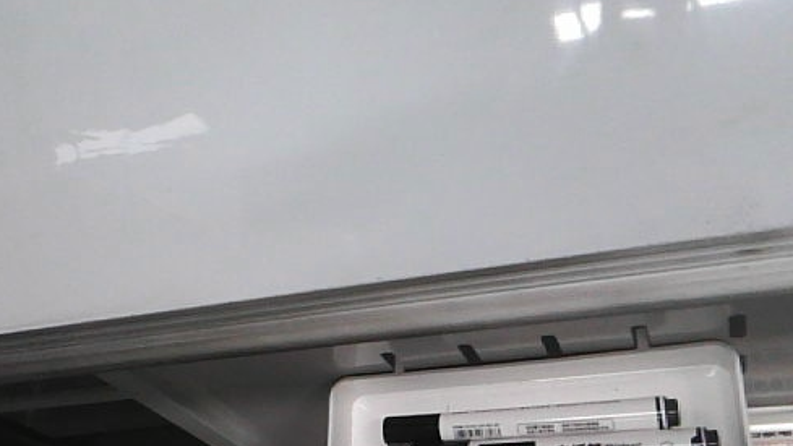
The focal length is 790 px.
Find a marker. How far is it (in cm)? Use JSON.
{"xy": [651, 412], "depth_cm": 36.6}
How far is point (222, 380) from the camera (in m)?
0.43
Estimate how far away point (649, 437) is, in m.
0.36
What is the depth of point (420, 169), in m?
0.24
